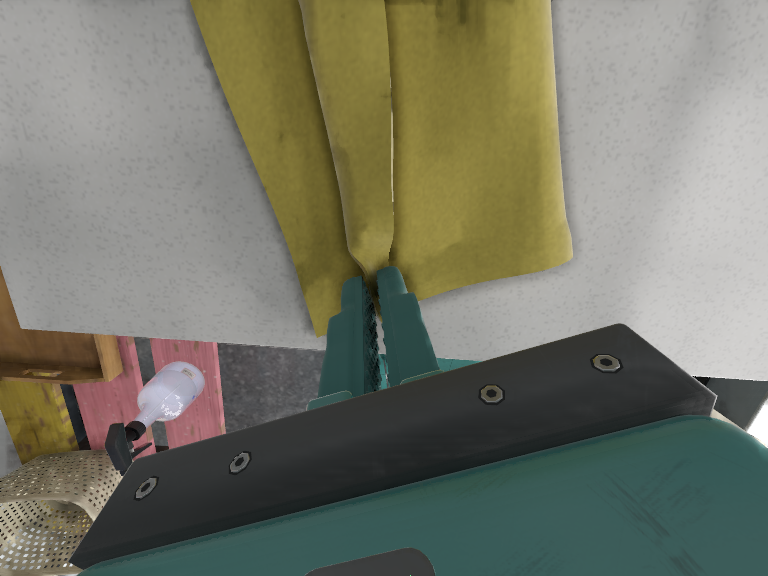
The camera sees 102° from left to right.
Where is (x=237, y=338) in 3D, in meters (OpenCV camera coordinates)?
(-0.085, 0.029, 0.179)

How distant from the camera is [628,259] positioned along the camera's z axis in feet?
0.552

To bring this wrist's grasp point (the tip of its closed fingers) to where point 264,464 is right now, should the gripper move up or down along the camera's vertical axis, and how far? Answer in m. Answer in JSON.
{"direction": "down", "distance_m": 0.033}

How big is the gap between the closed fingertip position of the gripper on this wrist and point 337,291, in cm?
2.5

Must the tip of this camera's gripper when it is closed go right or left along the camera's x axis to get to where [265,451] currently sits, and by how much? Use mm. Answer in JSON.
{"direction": "left", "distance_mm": 19}

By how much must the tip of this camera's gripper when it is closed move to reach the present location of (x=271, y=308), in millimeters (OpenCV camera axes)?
(-59, 11, 21)

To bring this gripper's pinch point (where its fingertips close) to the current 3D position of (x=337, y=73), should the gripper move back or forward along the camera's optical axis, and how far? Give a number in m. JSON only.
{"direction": "back", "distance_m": 0.037}

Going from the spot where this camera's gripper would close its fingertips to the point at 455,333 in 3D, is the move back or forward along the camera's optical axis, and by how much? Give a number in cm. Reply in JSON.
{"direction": "forward", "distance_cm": 2.8}

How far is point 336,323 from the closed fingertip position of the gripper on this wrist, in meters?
0.040

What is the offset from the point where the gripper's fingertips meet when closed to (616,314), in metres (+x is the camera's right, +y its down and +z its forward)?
(0.138, 0.015, 0.027)

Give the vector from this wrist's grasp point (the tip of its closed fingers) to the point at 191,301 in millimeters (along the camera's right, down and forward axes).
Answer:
(-102, 7, 18)

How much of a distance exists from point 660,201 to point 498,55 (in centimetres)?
11.4

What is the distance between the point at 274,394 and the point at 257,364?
15.3cm

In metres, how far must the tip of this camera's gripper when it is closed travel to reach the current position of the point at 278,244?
0.056

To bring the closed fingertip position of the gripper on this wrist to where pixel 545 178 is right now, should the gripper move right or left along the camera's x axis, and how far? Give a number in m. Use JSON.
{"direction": "right", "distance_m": 0.075}

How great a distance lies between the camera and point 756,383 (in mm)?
1053

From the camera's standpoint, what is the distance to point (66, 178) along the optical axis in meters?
0.149

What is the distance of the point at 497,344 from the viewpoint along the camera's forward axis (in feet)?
0.604

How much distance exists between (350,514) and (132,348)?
0.946 meters

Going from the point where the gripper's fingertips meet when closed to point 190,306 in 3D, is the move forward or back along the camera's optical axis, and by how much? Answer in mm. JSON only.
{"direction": "forward", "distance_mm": 19}
